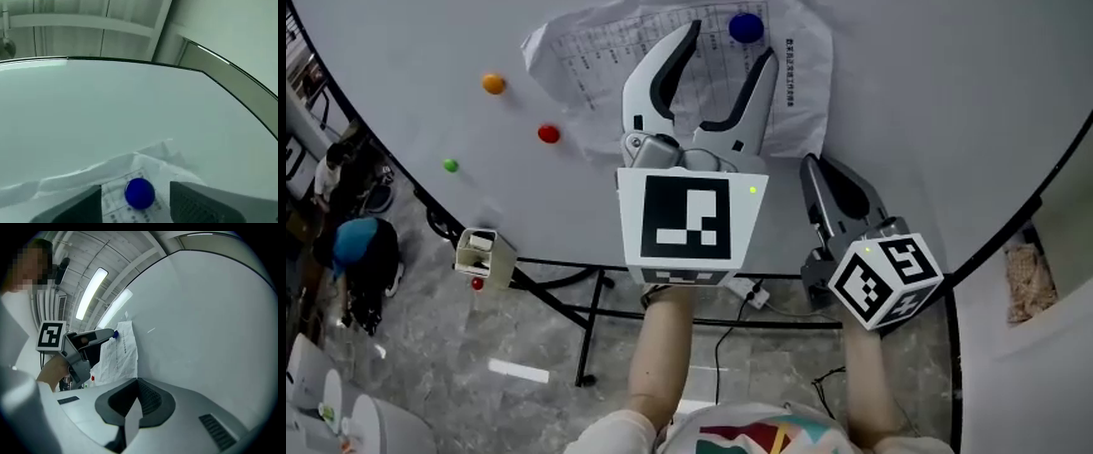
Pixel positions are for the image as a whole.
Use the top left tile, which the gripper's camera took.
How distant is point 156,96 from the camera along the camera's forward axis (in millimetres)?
277

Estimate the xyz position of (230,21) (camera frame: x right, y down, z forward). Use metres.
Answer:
(0.774, -0.771, 0.866)

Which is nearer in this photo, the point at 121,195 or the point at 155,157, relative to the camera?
the point at 121,195

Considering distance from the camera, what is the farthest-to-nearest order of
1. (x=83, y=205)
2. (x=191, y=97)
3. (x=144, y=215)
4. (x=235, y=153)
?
(x=191, y=97) > (x=235, y=153) > (x=144, y=215) > (x=83, y=205)

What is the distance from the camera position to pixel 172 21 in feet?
4.67

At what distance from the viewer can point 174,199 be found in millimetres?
82

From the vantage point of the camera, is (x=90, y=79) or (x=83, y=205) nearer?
(x=83, y=205)

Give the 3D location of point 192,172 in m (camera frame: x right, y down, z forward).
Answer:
(0.069, 0.078, 0.152)

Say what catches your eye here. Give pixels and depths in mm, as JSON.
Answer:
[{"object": "blue magnet", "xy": [139, 193], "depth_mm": 106}]

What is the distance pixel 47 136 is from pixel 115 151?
0.08 metres

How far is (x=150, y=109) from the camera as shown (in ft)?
0.76

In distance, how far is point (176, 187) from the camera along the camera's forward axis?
0.08 metres

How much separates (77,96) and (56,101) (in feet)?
0.12

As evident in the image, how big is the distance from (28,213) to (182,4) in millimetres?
1877

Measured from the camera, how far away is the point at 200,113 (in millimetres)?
276

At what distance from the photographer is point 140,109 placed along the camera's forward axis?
8.76 inches

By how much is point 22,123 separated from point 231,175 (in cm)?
30.5

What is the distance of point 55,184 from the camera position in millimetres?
99
